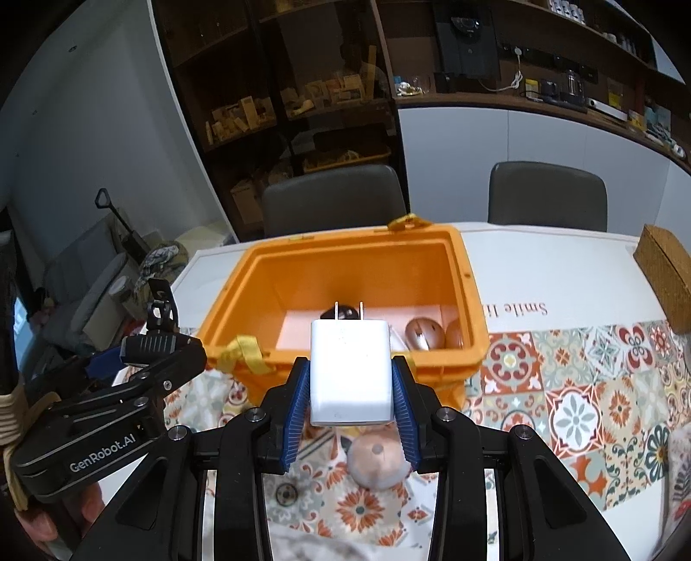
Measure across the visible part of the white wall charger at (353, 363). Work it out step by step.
Real size: about 3.5 cm
Endpoints: (310, 365), (391, 362)
Size in the image = sqrt((391 - 310)^2 + (365 - 362)^2) = 81 px
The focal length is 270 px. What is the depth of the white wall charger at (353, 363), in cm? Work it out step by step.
Depth = focal length * real size / size in the image = 270 * 3.5 / 81 = 11.7 cm
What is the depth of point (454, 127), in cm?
70.6
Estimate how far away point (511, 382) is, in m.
0.295
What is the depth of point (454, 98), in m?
0.647
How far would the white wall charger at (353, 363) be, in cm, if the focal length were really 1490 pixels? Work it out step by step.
Depth = focal length * real size / size in the image = 1490 * 3.5 / 81 = 64.4 cm
